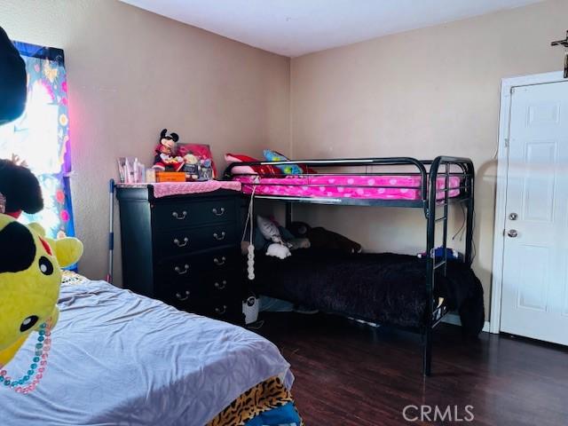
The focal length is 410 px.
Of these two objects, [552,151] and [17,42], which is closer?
[17,42]

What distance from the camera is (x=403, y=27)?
11.2 feet

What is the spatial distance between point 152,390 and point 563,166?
3.06 m

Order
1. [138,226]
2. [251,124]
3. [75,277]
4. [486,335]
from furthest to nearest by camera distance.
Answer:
[251,124]
[486,335]
[138,226]
[75,277]

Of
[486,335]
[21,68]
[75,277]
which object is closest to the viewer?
[21,68]

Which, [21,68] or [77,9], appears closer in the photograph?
[21,68]

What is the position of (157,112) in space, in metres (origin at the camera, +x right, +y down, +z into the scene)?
(-0.96, -0.77, 3.11)

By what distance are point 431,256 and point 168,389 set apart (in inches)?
73.3

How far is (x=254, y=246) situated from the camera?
140 inches

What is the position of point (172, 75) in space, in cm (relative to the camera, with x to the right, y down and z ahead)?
(-87, -107, 319)

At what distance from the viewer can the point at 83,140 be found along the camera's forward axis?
2697 mm

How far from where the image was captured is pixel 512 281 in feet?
10.4

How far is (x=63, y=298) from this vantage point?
1832 mm

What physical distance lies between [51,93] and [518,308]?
3.61 m

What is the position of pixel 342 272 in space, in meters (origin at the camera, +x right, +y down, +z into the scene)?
(0.43, 0.44, 3.04)

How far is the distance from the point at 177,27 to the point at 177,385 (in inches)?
112

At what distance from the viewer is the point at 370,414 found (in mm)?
2164

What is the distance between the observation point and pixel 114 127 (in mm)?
2854

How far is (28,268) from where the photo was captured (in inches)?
24.9

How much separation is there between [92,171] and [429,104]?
106 inches

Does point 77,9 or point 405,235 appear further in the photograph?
point 405,235

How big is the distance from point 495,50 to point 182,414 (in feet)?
10.7

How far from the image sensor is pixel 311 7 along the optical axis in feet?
9.66
